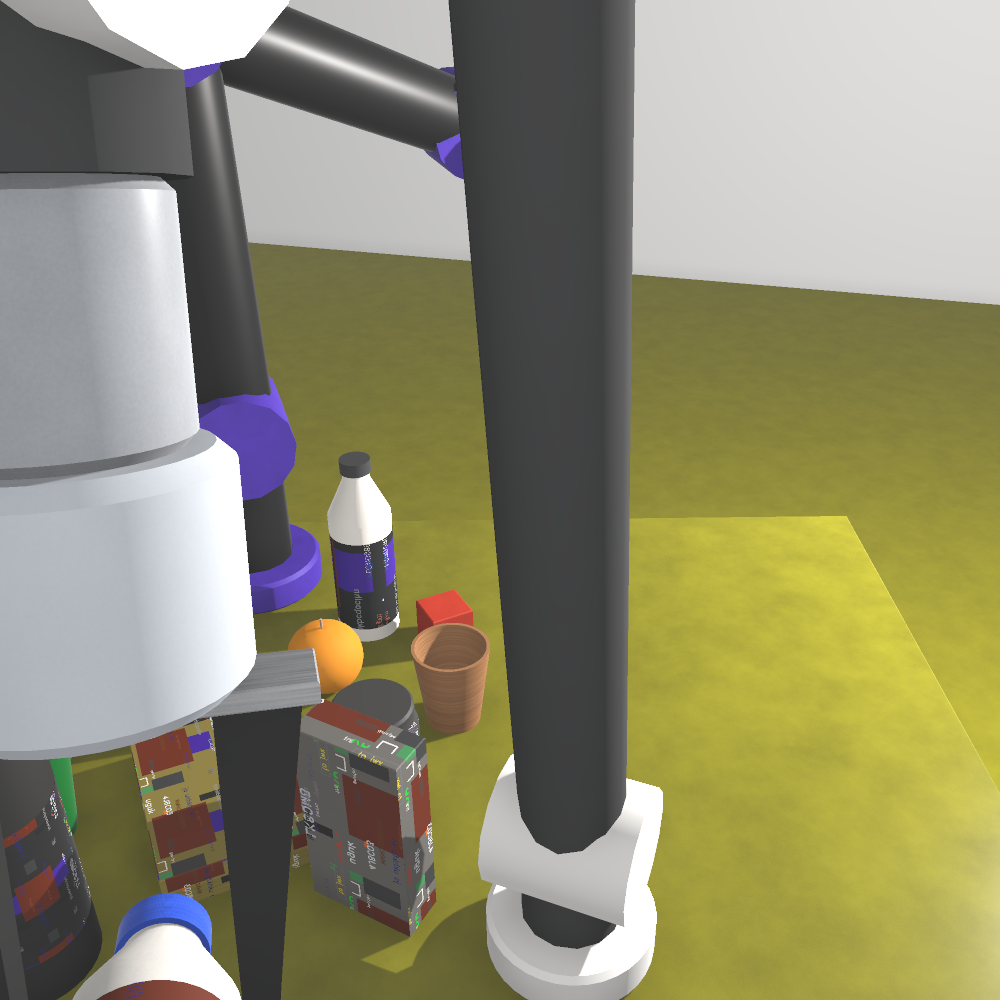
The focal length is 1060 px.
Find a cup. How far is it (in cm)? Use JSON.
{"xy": [456, 687], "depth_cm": 91.4}
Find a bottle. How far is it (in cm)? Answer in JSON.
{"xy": [363, 552], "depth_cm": 101.8}
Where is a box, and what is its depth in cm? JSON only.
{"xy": [367, 814], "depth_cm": 72.2}
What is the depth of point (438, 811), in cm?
87.1
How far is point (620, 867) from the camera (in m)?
0.654
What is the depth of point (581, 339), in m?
0.450
